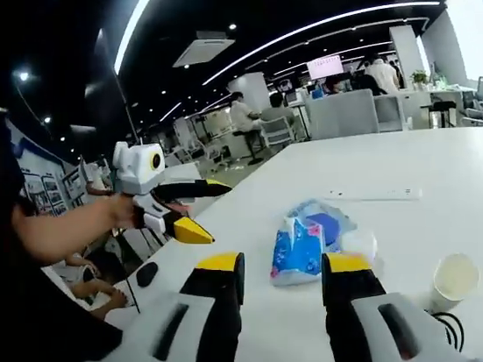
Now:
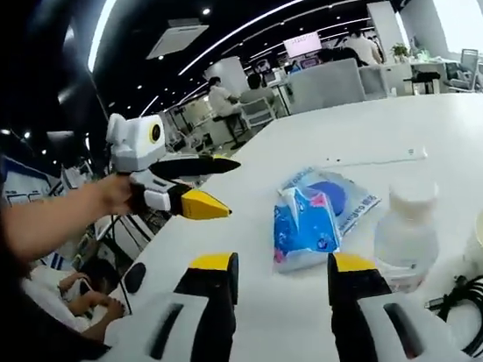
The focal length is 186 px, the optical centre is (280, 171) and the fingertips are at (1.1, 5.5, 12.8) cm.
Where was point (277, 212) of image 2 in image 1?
[279, 236]
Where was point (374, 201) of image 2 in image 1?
[361, 236]
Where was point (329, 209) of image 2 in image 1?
[321, 238]
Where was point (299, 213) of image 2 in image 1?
[295, 239]
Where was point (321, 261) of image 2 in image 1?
[309, 280]
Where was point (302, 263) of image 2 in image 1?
[293, 280]
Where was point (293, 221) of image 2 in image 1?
[289, 245]
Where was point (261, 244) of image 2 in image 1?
[262, 262]
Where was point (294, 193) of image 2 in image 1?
[293, 222]
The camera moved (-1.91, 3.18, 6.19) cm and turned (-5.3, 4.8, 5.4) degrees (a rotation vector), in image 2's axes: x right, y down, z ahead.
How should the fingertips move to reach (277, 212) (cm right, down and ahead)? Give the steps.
Same point in image 1: (279, 236)
Lens distortion: small
Without the rotation = (279, 236) rotated by (5.3, -4.8, -5.4) degrees = (269, 218)
Disparity in x = 269 - 277 = -8 px, too small to triangulate
Depth ~ 33.6 cm
Right of the camera ~ -0.5 cm
Down from the camera ~ 7.6 cm
From the fingertips = (right, down, depth) - fingertips = (-0.5, 7.6, 33.6) - (1.1, 5.5, 12.8) = (-1.6, 2.1, 20.8) cm
Between the fingers? no
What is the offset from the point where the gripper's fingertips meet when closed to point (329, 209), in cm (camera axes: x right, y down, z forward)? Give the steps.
Same point in image 1: (321, 238)
Lens distortion: too large to triangulate
Depth ~ 30.8 cm
Right of the camera ~ 8.4 cm
Down from the camera ~ 6.5 cm
From the fingertips = (right, down, depth) - fingertips = (8.4, 6.5, 30.8) - (1.1, 5.5, 12.8) = (7.3, 1.0, 18.0) cm
Between the fingers? no
